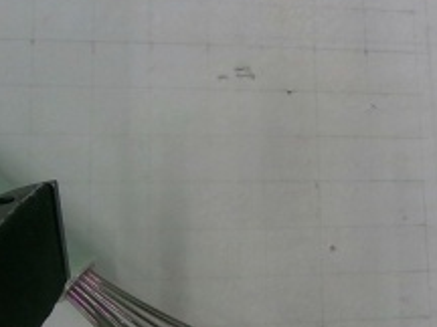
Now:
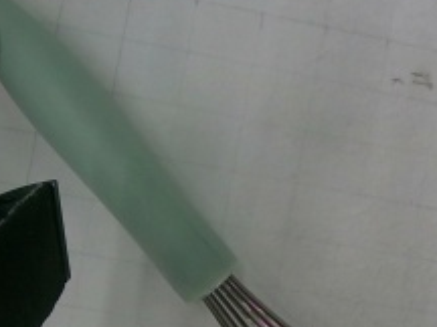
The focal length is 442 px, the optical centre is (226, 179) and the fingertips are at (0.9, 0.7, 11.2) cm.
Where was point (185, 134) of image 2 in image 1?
[40, 157]
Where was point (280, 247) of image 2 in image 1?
[145, 241]
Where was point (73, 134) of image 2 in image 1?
out of view
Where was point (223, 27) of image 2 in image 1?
[60, 59]
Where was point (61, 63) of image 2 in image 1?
out of view
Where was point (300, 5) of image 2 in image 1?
[125, 28]
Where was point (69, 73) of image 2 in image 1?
out of view
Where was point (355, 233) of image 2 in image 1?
[211, 216]
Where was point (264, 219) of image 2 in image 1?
[125, 219]
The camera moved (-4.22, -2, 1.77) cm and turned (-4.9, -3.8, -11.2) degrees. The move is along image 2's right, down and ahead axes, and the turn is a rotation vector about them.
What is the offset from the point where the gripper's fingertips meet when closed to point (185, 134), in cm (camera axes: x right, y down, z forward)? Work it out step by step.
In image 1: (40, 157)
Lens distortion: small
Corrected for the turn = (40, 157) rotated by (4.9, 3.8, 11.2) degrees = (83, 88)
Disparity in x = 83 - 185 = -102 px
Pixels from centre = 83 - 226 = -143 px
Depth = (focal length * move right - pixels from centre * move ahead) / disparity = (442 * (-4.22) - (-143) * 1.77) / (-102) = (-1865.24 - (-253.11)) / (-102) = -1612.13 / (-102) = 15.8 cm
Right of the camera = (x - centre x) * depth / focal length = (185 - 226) * 15.8 / 442 = -1.5 cm
Down from the camera = (y - centre y) * depth / focal length = (134 - 179) * 15.8 / 442 = -1.6 cm
Offset = (right, down, depth) - fingertips = (-1.5, -1.6, 15.8) - (0.9, 0.7, 11.2) = (-2.4, -2.3, 4.6) cm
Between the fingers? no
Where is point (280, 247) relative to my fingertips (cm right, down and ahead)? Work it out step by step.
In image 1: (145, 241)
Lens distortion: small
Corrected for the turn = (145, 241) rotated by (4.9, 3.8, 11.2) degrees = (169, 189)
Disparity in x = 169 - 280 = -111 px
Pixels from centre = 169 - 226 = -57 px
Depth = (focal length * move right - pixels from centre * move ahead) / disparity = (442 * (-4.22) - (-57) * 1.77) / (-111) = (-1865.24 - (-100.89)) / (-111) = -1764.35 / (-111) = 15.9 cm
Right of the camera = (x - centre x) * depth / focal length = (280 - 226) * 15.9 / 442 = 1.9 cm
Down from the camera = (y - centre y) * depth / focal length = (247 - 179) * 15.9 / 442 = 2.4 cm
Offset = (right, down, depth) - fingertips = (1.9, 2.4, 15.9) - (0.9, 0.7, 11.2) = (1.0, 1.7, 4.7) cm
Between the fingers? no
